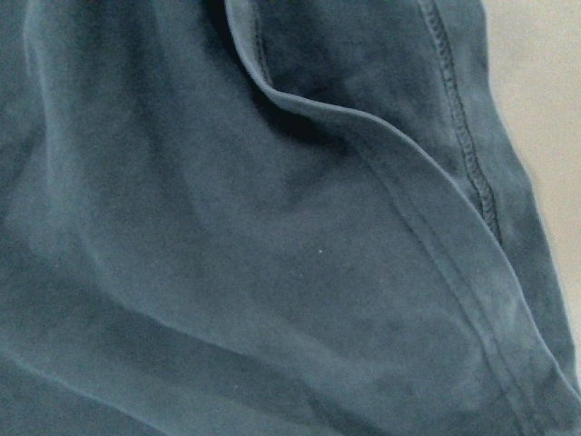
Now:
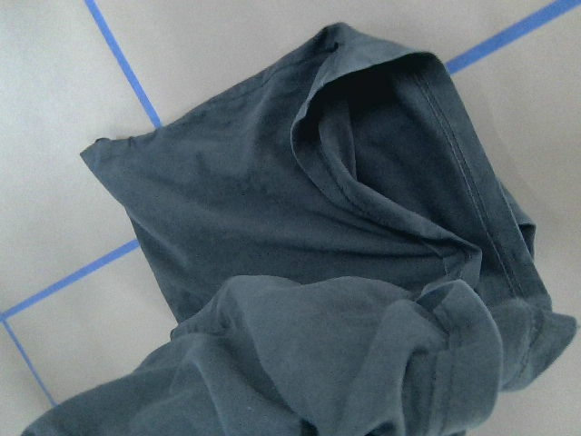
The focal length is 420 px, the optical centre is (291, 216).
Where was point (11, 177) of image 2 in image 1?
out of view
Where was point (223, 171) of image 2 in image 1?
out of view
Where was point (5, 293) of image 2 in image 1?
out of view
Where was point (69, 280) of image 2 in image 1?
out of view
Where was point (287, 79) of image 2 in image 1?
out of view
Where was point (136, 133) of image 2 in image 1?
out of view
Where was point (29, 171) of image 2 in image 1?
out of view
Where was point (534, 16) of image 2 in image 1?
out of view
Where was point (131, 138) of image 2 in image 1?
out of view
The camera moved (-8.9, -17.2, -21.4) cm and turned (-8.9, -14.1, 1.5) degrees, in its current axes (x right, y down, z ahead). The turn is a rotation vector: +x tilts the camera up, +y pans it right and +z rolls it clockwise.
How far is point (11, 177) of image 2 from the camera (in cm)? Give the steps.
In image 1: out of view, so can't triangulate
Depth ≈ 49.3 cm
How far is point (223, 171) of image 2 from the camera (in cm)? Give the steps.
In image 1: out of view, so can't triangulate
Depth ≈ 38.7 cm
